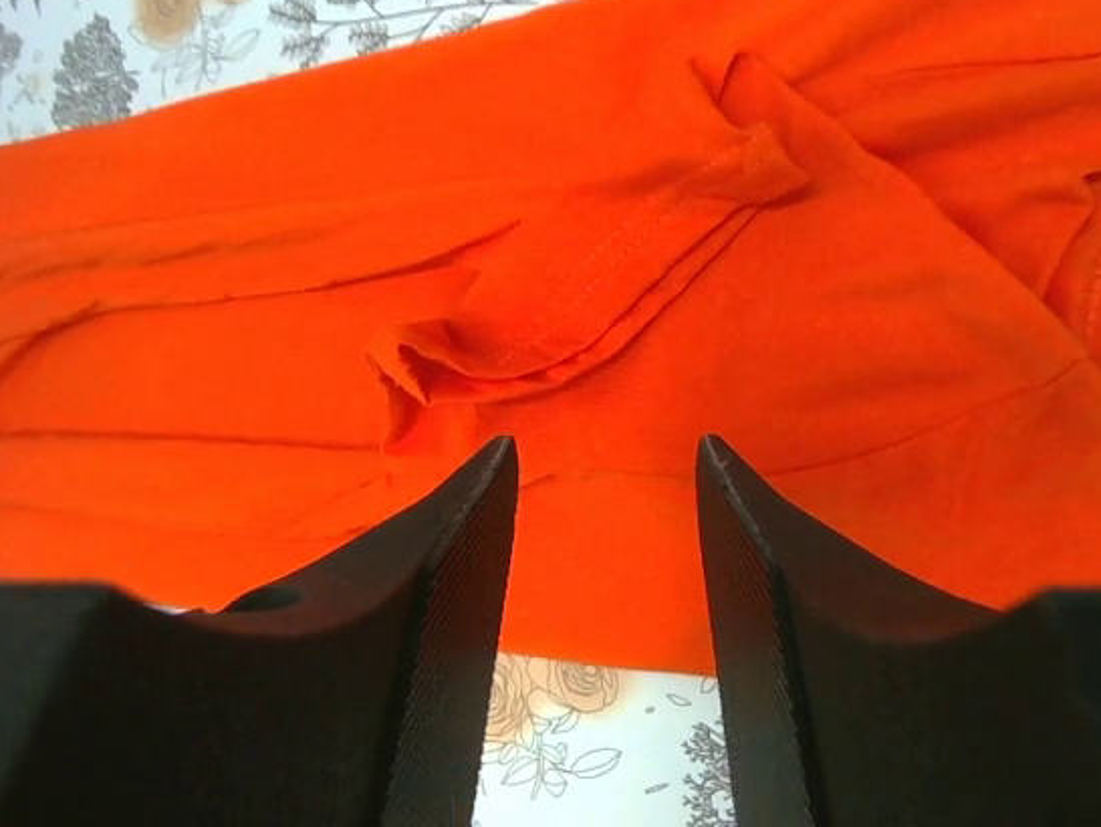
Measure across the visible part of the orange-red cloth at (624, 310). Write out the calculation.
Real size ≈ 21.4 cm
Opposite edges: (576, 3), (682, 669)
Size in the image = √((682 − 576)² + (669 − 3)²) = 674 px
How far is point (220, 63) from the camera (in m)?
0.33
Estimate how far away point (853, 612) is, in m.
0.07
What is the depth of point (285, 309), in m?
0.31
